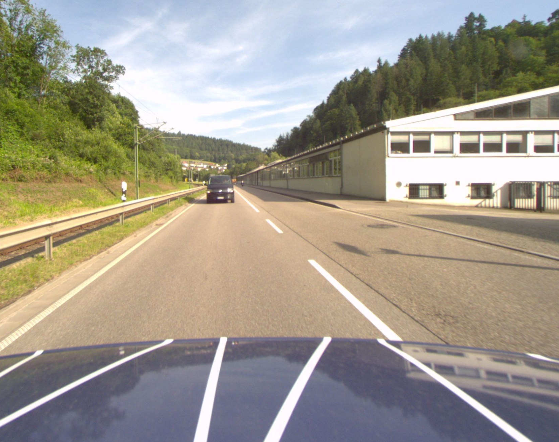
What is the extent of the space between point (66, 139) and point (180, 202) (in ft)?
78.0

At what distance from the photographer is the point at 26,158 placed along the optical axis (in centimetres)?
1872

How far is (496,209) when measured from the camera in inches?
755

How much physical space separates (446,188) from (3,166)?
88.8 ft

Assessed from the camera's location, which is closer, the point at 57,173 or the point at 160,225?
the point at 160,225

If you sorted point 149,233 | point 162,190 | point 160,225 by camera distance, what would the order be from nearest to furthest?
point 149,233
point 160,225
point 162,190

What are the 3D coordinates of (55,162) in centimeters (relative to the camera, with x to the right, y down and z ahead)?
(-1886, -476, 2250)

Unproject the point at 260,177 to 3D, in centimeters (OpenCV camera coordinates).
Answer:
(-544, -1118, 7926)

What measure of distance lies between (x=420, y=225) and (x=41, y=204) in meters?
19.7

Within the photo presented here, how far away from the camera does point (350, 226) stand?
10837 millimetres

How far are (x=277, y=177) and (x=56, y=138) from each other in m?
33.7

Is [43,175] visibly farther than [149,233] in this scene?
Yes

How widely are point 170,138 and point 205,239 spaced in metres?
25.1

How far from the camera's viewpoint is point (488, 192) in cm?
1950

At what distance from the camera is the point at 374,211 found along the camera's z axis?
49.6 ft

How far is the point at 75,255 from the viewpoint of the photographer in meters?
5.90

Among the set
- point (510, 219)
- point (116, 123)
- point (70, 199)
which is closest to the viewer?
point (510, 219)

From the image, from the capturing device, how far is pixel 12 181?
17681mm

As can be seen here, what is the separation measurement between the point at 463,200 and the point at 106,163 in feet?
119

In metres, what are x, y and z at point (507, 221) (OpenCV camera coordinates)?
(7.81, -0.09, 12.58)

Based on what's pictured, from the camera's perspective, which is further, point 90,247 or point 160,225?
point 160,225

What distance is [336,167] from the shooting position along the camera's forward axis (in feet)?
90.3

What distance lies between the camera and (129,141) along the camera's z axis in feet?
207
